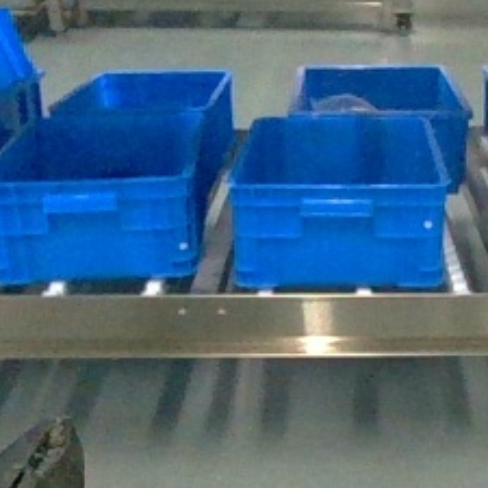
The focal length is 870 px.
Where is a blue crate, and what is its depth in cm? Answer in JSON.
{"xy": [350, 161], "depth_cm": 164.2}
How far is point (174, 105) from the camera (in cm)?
200.3
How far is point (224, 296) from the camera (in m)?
1.236
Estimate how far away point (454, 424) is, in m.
1.553
